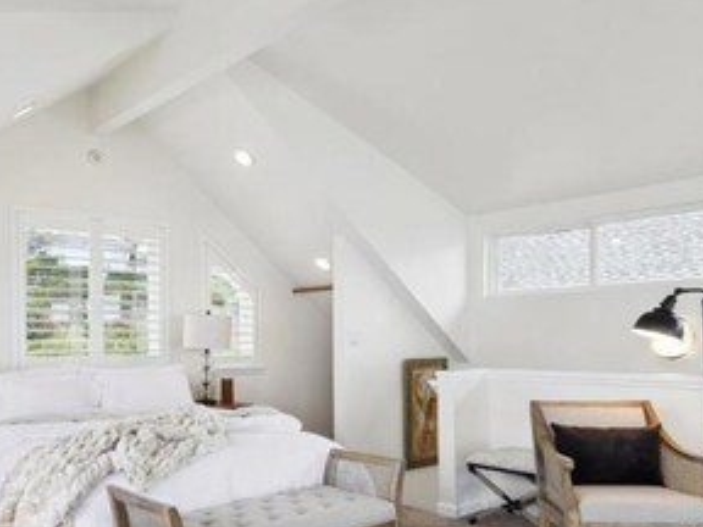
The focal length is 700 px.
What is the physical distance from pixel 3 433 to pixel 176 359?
219 cm

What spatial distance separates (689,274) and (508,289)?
135 centimetres

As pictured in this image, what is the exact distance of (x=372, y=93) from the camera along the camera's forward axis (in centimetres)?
478

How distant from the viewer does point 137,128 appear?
5.85 meters

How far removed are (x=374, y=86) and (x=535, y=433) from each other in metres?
2.38

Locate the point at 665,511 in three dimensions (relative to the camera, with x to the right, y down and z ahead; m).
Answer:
(1.40, 1.13, 3.19)

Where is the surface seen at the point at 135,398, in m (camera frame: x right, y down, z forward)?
(-1.54, 0.97, 4.77)

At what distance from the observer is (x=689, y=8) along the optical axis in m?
3.63

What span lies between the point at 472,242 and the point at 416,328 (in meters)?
0.86

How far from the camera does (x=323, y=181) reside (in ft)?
16.4

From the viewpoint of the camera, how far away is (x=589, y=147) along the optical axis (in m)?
4.85

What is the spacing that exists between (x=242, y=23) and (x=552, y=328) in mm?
3294

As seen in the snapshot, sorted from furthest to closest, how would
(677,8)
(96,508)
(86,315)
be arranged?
1. (86,315)
2. (677,8)
3. (96,508)

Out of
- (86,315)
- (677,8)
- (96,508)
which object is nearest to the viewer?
(96,508)

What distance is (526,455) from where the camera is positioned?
4.38m

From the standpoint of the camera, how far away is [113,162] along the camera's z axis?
5.68 meters

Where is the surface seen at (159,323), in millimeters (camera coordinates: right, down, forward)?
(-1627, 517, 5762)

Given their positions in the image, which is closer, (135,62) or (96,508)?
(96,508)

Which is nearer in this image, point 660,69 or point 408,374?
point 660,69

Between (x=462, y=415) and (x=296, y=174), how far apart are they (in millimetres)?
2066

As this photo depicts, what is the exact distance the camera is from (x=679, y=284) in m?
4.96

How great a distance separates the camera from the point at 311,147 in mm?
4970
